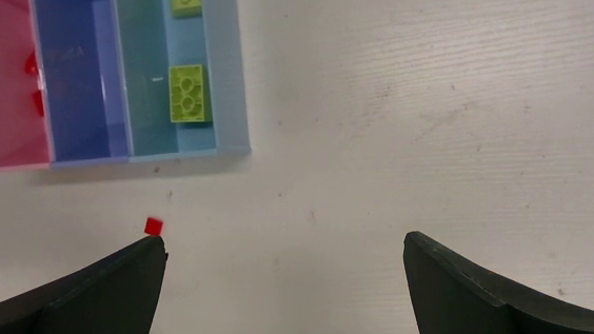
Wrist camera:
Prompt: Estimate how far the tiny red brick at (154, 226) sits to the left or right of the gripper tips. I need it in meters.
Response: 0.133 meters left

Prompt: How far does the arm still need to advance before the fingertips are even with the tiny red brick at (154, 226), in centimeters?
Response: ~15.1 centimeters

